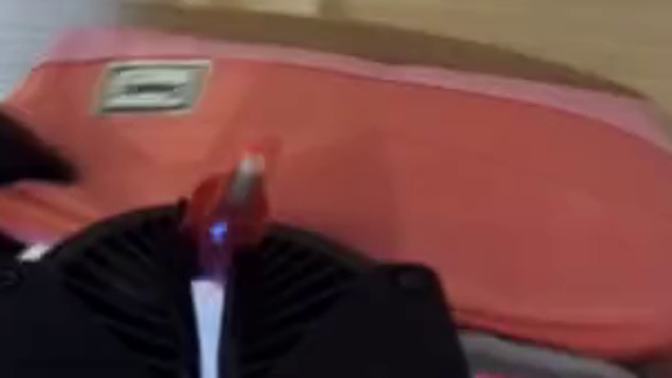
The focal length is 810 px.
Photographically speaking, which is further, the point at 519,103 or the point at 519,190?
the point at 519,103

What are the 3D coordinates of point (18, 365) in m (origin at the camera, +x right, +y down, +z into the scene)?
(-0.048, 0.027, 0.120)

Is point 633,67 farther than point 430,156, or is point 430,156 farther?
point 633,67

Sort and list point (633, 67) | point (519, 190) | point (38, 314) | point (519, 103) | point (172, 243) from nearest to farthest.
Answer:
1. point (38, 314)
2. point (172, 243)
3. point (519, 190)
4. point (519, 103)
5. point (633, 67)

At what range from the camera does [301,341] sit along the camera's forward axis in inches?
5.38

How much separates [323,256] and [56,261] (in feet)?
0.169

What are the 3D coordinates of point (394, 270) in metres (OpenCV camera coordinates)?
(0.010, 0.015, 0.151)

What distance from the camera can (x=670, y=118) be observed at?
276mm

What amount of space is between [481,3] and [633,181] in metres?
0.079

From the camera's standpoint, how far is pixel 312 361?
0.127m

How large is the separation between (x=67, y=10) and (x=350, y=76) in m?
0.131

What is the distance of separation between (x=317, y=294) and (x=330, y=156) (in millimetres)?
88

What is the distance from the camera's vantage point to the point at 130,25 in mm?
306

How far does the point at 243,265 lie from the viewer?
16.1 cm

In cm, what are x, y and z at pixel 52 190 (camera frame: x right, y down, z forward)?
(-8.4, 0.1, 23.3)

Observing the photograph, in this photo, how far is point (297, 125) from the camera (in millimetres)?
236

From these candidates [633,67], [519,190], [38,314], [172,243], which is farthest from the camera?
[633,67]

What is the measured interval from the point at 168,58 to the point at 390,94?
0.073 metres

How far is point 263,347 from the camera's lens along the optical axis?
0.451 feet

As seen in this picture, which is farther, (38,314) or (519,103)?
(519,103)

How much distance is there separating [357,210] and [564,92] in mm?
77

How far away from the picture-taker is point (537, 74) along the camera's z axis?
0.279 m

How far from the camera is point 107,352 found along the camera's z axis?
0.125m
